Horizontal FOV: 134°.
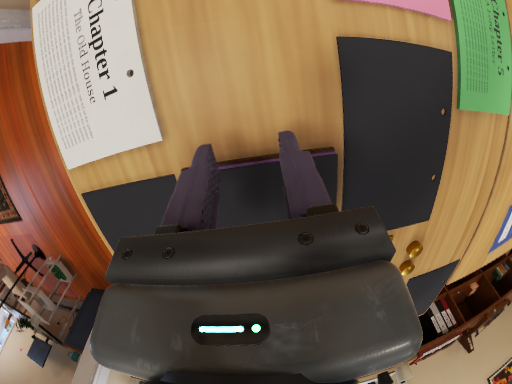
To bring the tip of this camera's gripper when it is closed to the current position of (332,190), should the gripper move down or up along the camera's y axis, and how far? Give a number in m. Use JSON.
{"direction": "down", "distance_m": 0.025}

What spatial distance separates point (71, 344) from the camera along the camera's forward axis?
114.8 centimetres

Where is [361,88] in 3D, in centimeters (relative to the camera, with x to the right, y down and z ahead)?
(9.1, -9.0, 16.0)

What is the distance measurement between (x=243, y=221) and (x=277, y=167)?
65mm

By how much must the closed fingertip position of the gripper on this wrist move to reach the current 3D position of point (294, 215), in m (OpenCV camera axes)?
(0.021, 0.035, -0.066)

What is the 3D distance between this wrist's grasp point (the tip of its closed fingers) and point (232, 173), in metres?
0.041

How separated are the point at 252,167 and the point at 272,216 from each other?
55 mm

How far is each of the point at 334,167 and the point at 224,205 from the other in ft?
0.349

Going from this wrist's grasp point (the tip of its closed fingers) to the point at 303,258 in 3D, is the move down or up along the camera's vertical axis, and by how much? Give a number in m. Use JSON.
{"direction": "down", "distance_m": 0.044}

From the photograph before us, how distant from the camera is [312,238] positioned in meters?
0.061

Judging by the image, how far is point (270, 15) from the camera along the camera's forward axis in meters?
0.134

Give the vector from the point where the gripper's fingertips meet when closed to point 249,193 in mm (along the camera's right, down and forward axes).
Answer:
(0, 27, 47)

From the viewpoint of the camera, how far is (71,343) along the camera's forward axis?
115.7 centimetres

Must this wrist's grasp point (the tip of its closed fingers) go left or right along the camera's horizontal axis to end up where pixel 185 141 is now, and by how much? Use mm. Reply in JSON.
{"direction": "left", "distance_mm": 58}

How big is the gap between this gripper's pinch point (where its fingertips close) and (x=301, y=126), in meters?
0.062

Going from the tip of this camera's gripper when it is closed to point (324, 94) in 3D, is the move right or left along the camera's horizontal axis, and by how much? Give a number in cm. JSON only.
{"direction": "right", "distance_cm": 6.4}

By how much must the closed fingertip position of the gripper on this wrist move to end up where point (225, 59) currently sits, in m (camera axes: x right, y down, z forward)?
(-0.019, -0.080, 0.002)

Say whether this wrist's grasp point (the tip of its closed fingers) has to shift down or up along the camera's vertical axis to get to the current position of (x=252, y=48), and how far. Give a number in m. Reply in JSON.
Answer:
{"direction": "up", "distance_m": 0.088}

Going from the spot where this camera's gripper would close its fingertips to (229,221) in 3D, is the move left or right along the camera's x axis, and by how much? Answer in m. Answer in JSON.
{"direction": "left", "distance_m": 0.020}

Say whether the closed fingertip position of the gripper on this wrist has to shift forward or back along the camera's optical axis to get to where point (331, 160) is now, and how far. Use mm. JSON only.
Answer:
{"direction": "forward", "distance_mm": 30}
